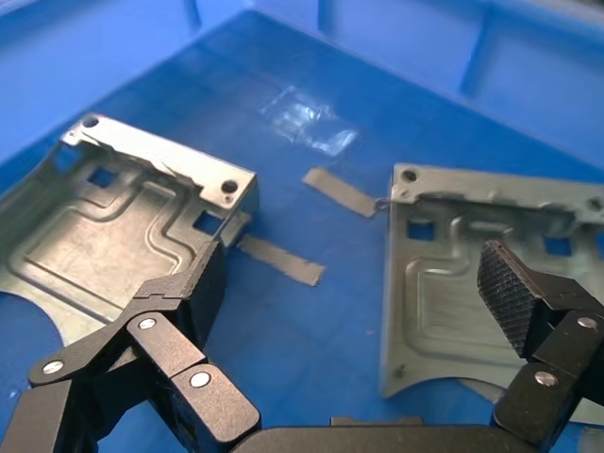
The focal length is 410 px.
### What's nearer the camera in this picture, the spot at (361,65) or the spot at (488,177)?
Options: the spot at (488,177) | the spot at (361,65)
the spot at (488,177)

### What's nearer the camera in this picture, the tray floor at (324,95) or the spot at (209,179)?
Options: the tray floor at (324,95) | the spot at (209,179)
the spot at (209,179)

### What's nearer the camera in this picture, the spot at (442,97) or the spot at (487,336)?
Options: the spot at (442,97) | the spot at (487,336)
the spot at (487,336)

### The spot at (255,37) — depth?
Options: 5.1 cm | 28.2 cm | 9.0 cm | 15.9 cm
28.2 cm

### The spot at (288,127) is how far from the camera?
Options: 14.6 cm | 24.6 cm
24.6 cm

